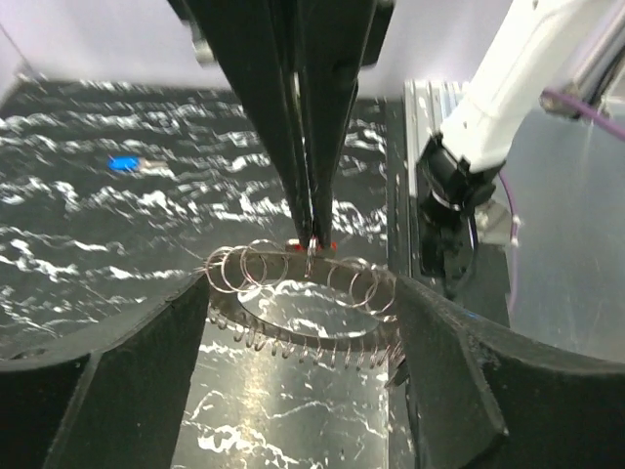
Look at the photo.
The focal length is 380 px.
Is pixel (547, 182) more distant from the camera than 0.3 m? yes
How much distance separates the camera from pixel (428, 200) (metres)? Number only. 0.520
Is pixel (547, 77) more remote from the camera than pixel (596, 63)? no
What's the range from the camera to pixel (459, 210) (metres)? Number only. 0.491
